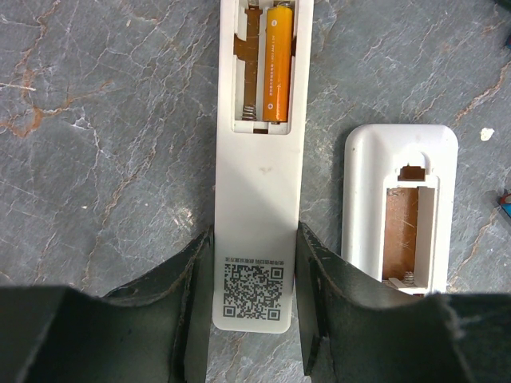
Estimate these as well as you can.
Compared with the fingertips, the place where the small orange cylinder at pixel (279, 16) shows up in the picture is higher.
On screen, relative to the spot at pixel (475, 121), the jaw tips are lower.
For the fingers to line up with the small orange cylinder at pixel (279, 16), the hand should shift 1.0 cm right.
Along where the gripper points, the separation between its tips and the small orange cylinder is 4.8 cm.
